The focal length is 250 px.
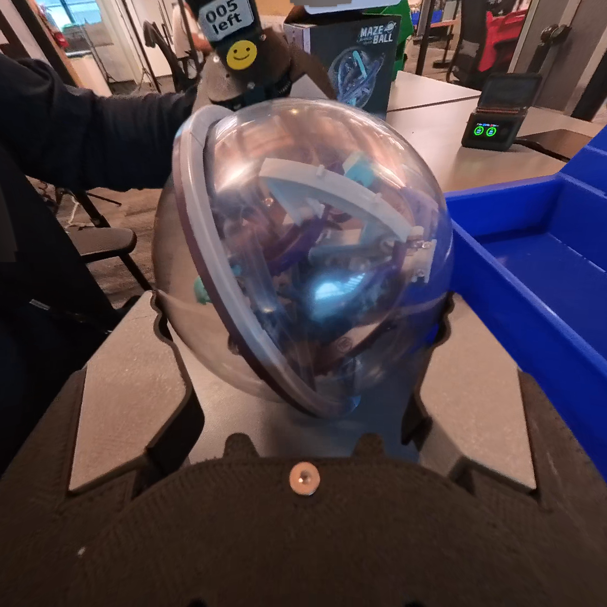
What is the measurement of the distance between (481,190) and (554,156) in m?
0.303

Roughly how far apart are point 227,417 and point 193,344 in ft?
0.321

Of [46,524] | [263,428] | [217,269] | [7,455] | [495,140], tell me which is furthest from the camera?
[495,140]

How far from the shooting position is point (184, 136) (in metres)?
0.087

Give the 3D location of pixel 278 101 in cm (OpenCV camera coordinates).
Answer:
(-1.0, -8.2, 10.4)

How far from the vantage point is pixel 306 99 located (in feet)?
0.345

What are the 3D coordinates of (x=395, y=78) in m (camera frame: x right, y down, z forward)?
(0.313, -0.761, 0.861)

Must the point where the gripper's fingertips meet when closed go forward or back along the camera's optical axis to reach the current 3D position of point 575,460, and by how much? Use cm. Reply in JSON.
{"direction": "back", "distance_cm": 9.6}

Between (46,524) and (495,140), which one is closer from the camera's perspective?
(46,524)

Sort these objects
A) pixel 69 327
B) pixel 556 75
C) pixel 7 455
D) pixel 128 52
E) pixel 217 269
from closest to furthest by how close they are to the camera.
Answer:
pixel 217 269, pixel 7 455, pixel 69 327, pixel 556 75, pixel 128 52

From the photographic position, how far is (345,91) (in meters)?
0.485

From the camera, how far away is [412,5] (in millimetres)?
3509

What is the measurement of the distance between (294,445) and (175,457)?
4.50 inches

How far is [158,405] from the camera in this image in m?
0.068

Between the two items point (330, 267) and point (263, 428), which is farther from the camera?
point (263, 428)

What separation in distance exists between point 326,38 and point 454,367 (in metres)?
0.575

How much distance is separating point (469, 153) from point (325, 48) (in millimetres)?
304

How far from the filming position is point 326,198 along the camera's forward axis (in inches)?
3.38

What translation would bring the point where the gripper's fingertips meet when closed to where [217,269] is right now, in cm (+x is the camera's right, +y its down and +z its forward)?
(-2.5, 0.4, -7.8)

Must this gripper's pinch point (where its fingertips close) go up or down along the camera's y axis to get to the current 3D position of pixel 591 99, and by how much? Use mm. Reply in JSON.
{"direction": "up", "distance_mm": 436}

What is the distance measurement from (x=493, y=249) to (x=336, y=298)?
265 millimetres

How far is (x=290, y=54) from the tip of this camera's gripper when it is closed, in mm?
185

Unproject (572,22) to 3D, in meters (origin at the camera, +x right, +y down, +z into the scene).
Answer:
(0.576, -0.602, 0.547)

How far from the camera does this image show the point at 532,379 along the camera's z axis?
0.249 ft

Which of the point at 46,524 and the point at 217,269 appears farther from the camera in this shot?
the point at 217,269

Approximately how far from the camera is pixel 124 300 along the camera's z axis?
4.425 feet

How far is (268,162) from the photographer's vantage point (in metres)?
0.088
